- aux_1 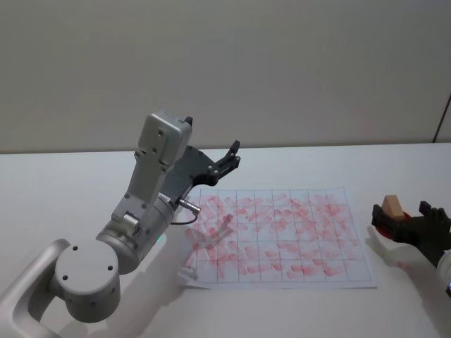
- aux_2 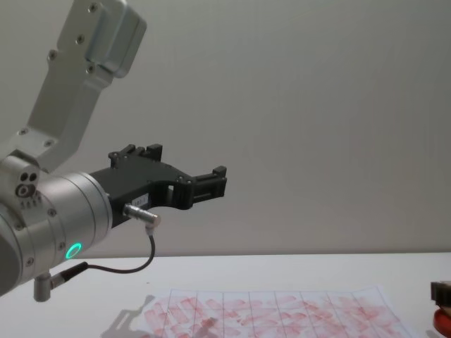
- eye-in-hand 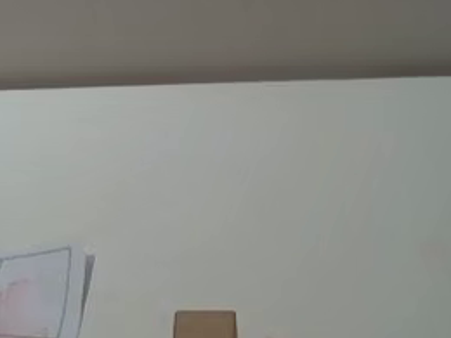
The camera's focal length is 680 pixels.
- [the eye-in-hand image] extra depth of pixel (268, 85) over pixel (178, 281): 8.5 cm
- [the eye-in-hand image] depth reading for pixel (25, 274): 26.3 cm
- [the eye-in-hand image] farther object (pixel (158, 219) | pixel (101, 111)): pixel (101, 111)
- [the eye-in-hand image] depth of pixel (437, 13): 35.6 cm
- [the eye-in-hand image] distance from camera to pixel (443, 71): 38.1 cm
